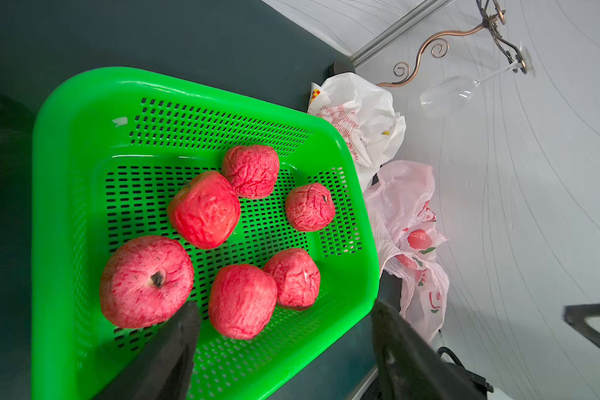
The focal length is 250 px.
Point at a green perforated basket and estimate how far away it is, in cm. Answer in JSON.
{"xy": [53, 192], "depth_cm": 14.9}
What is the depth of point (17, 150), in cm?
18.9
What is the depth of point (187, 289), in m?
0.207
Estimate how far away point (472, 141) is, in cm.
62.4
